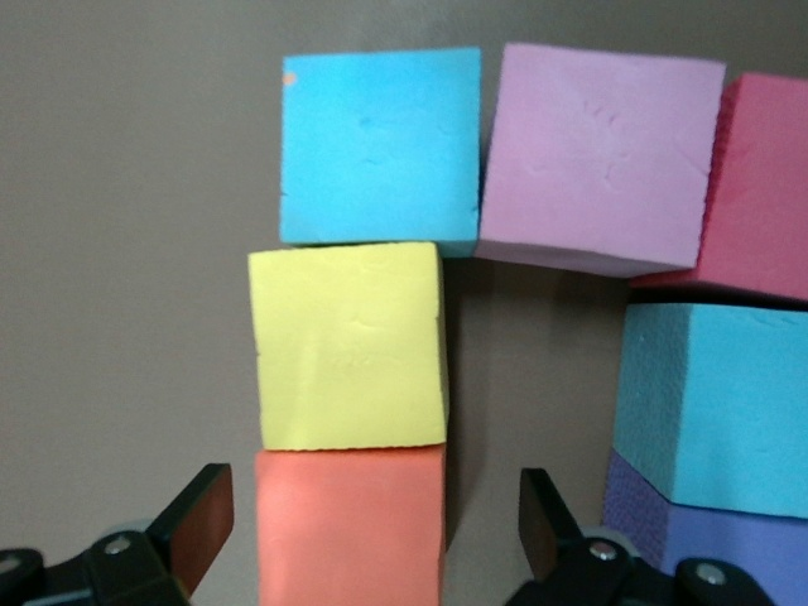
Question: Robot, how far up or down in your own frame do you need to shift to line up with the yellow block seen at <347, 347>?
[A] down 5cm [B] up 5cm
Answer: [B] up 5cm

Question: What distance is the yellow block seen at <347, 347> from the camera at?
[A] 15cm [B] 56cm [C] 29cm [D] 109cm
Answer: [A] 15cm

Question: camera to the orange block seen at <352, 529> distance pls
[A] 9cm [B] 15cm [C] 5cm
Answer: [B] 15cm

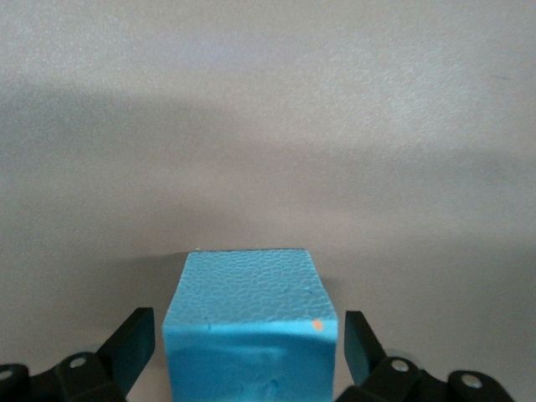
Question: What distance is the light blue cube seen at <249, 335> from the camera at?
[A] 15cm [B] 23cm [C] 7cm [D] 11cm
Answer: [D] 11cm

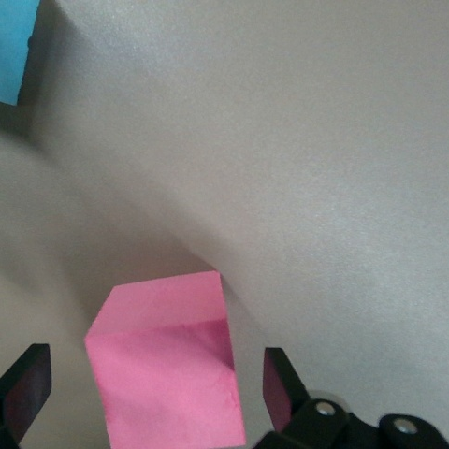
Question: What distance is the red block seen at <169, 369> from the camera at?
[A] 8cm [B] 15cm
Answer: [B] 15cm

